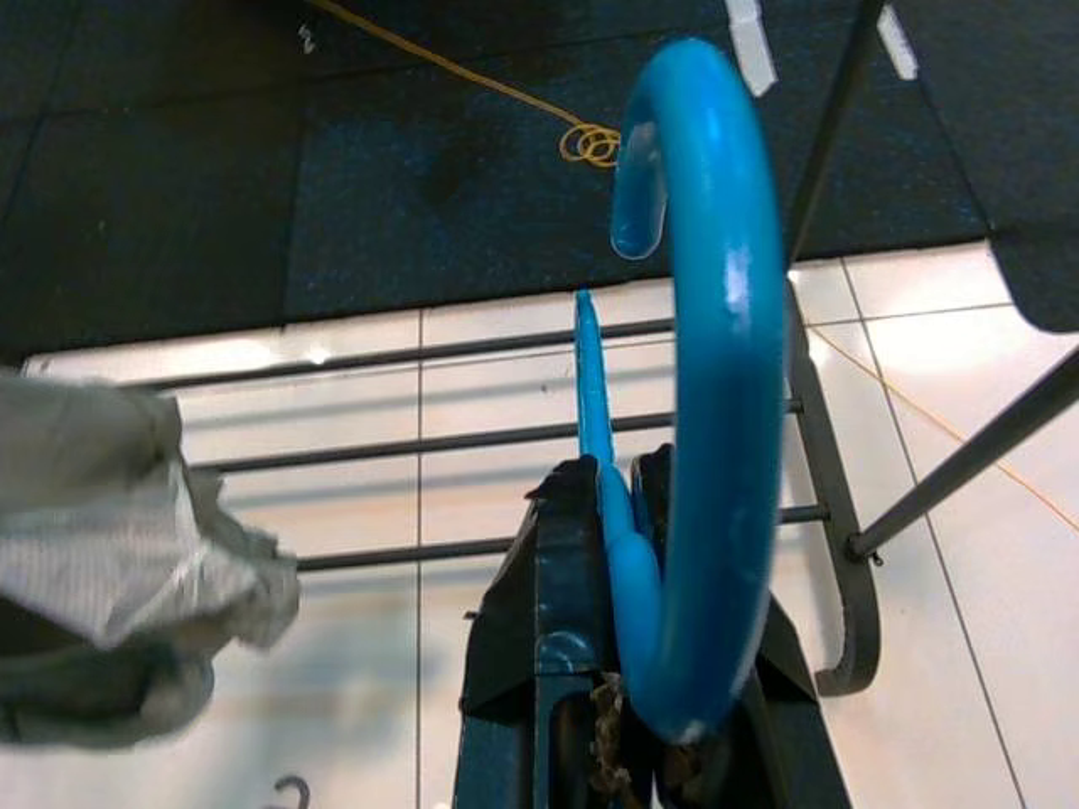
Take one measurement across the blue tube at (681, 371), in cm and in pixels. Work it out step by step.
True size ≈ 6.2 cm
Edges: (681, 42), (681, 742)
Apparent size = 742 − 42 = 700 px
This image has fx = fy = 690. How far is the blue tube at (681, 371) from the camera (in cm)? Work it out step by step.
Depth = focal length × true size ÷ apparent size = 690 × 6.2 ÷ 700 = 6.1 cm
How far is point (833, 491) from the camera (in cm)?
60.5
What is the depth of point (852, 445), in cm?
74.6
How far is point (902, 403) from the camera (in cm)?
76.2
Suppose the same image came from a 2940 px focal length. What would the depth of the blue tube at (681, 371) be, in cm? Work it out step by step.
Depth = focal length × true size ÷ apparent size = 2940 × 6.2 ÷ 700 = 26.0 cm
